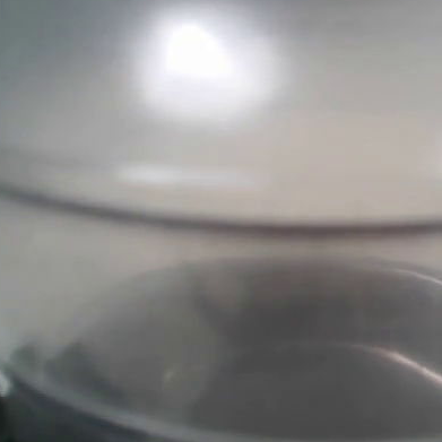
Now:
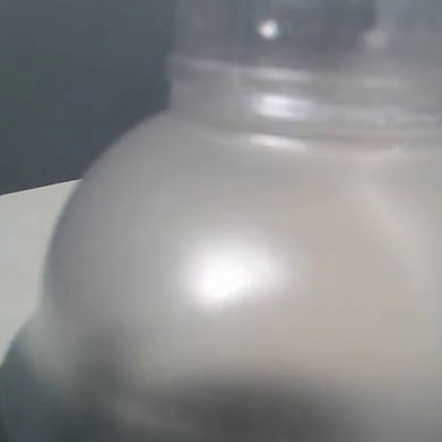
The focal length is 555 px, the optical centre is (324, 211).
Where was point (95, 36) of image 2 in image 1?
out of view
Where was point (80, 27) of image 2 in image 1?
out of view
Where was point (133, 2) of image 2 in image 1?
out of view
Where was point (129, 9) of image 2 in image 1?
out of view
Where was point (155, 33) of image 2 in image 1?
out of view
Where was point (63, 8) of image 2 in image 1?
out of view
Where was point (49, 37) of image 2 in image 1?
out of view
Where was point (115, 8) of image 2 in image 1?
out of view
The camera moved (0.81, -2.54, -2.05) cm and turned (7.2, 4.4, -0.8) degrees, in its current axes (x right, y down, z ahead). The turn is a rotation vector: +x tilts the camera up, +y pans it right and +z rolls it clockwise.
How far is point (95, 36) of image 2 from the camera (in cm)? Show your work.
In image 1: out of view, so can't triangulate
Depth ≈ 72.9 cm
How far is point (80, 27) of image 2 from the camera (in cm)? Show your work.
In image 1: out of view, so can't triangulate
Depth ≈ 71.2 cm
